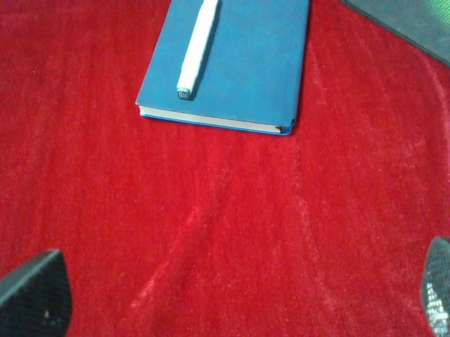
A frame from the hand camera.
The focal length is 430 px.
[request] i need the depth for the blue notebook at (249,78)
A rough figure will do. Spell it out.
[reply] forty-four centimetres
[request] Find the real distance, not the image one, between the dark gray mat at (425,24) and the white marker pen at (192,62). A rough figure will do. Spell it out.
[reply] twenty-eight centimetres
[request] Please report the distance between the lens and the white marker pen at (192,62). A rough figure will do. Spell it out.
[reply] forty-three centimetres
